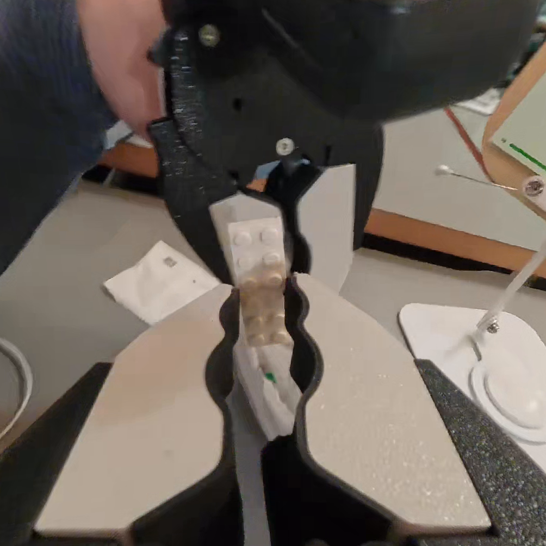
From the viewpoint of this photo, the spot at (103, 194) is 449 mm away.
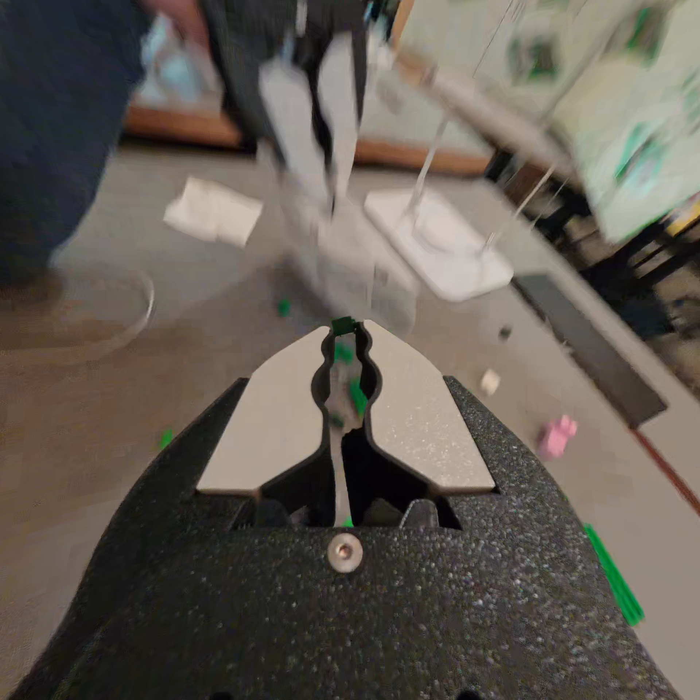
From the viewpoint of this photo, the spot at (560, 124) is 265 mm away.
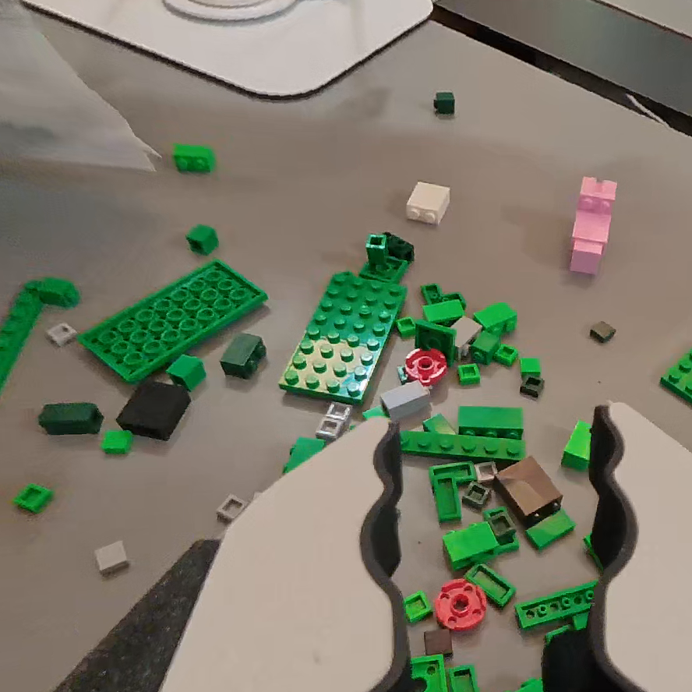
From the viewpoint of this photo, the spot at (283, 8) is 470 mm away.
